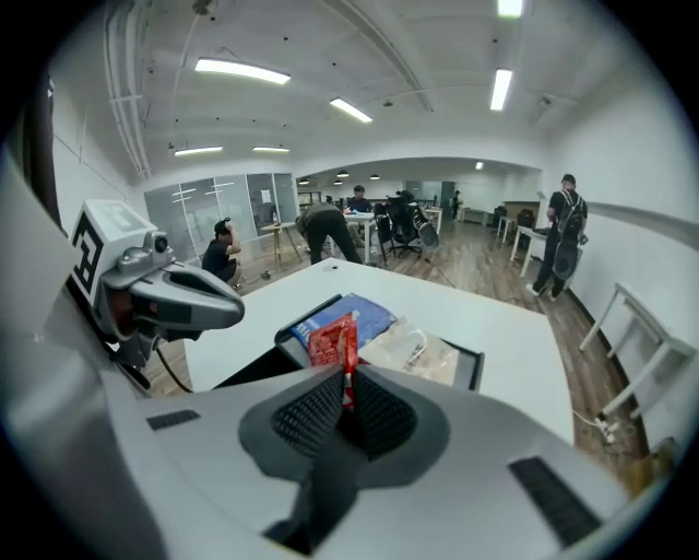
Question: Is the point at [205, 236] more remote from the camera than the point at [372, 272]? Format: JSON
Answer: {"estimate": true}

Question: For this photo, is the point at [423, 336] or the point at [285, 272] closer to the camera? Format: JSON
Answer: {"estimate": "point at [423, 336]"}

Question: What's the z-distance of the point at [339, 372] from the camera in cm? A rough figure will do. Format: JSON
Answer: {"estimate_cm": 10}

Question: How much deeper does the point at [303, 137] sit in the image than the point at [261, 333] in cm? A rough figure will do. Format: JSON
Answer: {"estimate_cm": 373}

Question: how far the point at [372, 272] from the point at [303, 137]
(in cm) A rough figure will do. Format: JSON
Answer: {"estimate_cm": 597}

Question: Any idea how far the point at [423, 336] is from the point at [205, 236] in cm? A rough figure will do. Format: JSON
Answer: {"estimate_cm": 545}

